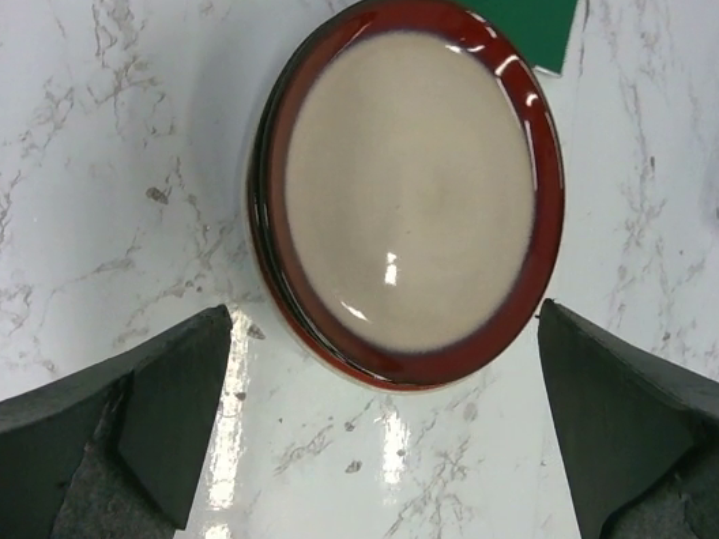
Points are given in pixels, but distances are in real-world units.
> what is distance between point (490, 443) and point (701, 170)
35.6 centimetres
> Along the camera's optical axis, how much farther is point (501, 377) than point (32, 294)?
14.4 centimetres
> I want to know how far point (213, 536) is from the camera.
28.1 centimetres
